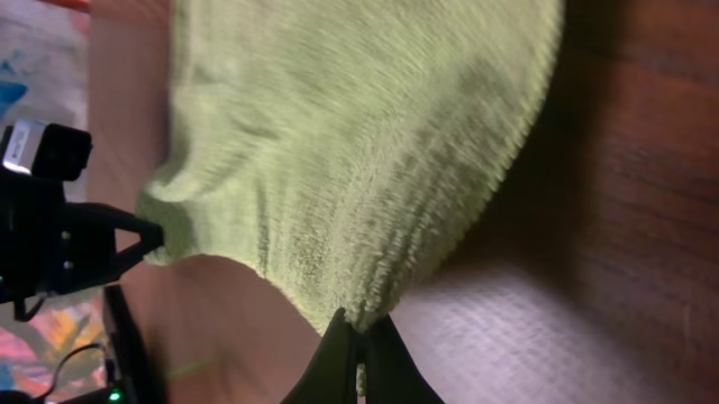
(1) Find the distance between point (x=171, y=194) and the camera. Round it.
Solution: Somewhere near 29 cm.
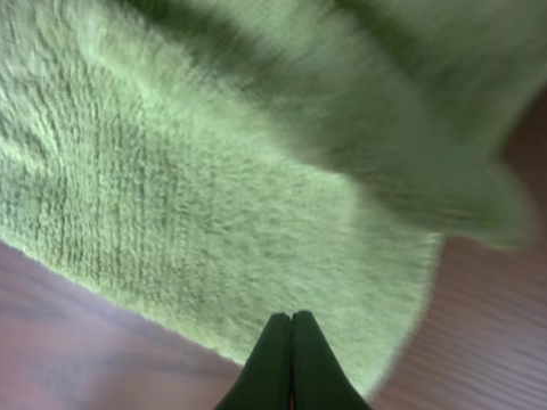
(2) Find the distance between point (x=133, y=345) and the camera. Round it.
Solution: Somewhere near 17 cm.
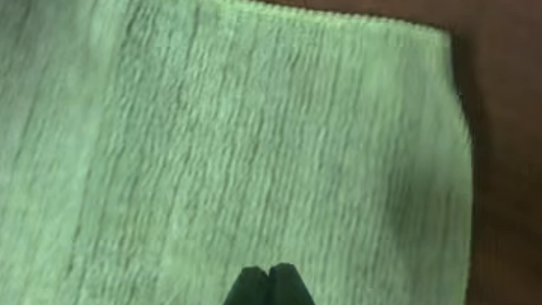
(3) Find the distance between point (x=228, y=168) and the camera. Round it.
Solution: Somewhere near 16 cm.
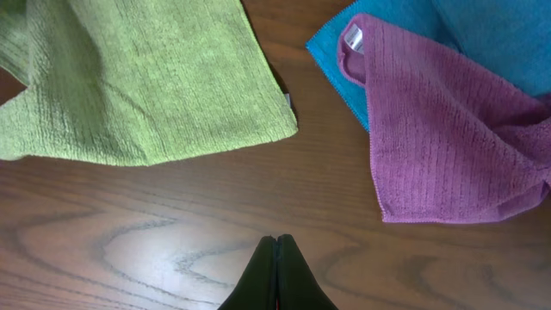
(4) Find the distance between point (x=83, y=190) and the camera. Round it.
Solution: Somewhere near 30 cm.
